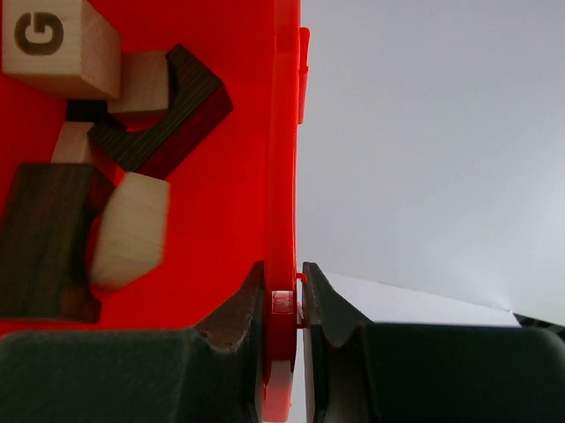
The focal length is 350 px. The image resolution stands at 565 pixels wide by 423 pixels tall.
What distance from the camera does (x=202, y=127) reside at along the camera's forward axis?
0.20 metres

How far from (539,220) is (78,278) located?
0.52 metres

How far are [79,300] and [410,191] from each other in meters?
0.39

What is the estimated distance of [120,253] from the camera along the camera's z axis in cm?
16.5

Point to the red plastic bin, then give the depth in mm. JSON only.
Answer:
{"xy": [222, 176], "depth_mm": 206}

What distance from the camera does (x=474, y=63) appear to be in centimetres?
42.3

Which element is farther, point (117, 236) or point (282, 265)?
point (117, 236)

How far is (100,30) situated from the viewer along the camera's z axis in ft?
0.55

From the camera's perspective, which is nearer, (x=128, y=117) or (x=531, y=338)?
(x=531, y=338)

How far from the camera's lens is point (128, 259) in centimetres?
16.7

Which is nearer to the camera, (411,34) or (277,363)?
(277,363)

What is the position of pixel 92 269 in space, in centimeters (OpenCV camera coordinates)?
(-9.5, 2.5, 16.5)

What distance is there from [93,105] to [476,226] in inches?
17.66

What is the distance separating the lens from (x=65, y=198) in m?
0.16

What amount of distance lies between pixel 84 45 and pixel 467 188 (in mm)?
440

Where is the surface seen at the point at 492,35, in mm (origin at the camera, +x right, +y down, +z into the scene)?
(246, -221, 417)

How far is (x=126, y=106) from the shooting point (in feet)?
0.59

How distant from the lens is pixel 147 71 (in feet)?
0.60
